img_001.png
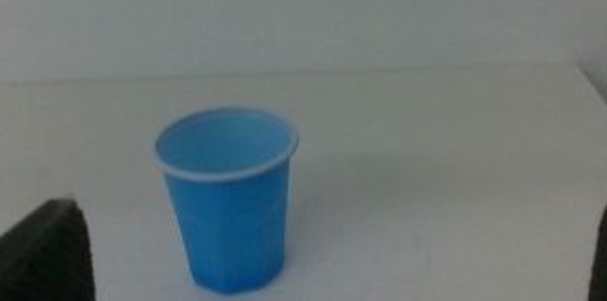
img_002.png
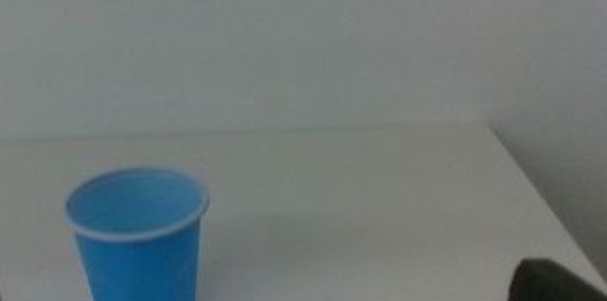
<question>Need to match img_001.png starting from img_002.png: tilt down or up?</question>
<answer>down</answer>
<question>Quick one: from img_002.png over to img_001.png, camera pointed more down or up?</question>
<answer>down</answer>
